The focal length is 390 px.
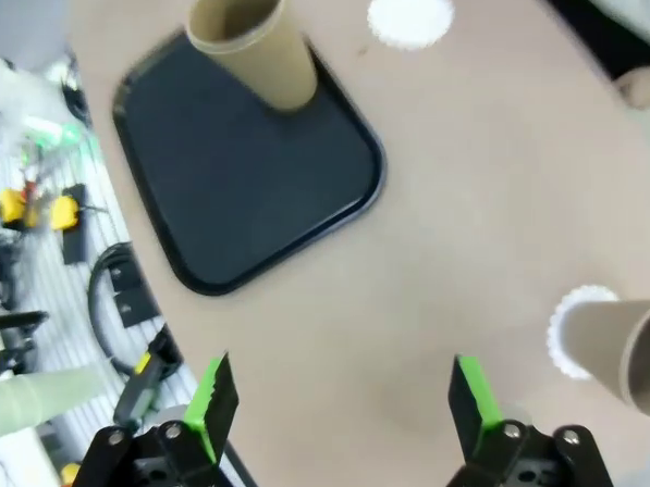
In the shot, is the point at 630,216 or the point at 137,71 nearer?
the point at 630,216

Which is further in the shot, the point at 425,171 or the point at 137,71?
the point at 137,71

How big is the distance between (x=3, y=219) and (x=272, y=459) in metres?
0.693

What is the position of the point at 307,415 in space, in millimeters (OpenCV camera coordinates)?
(-19, 183, 391)

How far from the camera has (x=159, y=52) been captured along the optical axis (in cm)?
45.8

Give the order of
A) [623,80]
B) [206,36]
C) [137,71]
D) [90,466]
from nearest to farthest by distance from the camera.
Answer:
[90,466] → [206,36] → [137,71] → [623,80]

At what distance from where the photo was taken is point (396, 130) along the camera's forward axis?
395mm

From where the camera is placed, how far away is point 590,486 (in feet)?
0.197

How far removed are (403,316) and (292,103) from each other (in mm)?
249

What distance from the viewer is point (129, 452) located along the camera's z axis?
0.085 meters

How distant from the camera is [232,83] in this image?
0.437 metres

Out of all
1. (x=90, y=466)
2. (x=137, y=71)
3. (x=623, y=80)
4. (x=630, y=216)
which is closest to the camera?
(x=90, y=466)

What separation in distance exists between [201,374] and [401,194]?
11.63 inches

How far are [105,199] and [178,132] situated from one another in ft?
0.965

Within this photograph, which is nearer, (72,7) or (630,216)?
(630,216)

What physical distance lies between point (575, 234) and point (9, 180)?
3.478 feet

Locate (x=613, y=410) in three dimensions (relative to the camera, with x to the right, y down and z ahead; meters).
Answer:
(0.317, 0.182, 0.321)

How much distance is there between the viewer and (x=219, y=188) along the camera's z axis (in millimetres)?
428

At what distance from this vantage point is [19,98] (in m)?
0.534

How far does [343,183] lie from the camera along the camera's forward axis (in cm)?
39.9

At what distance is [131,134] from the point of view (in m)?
0.462

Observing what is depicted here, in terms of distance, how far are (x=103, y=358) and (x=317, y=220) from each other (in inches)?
19.92

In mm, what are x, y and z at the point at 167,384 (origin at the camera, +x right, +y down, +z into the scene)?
(-265, 233, 592)
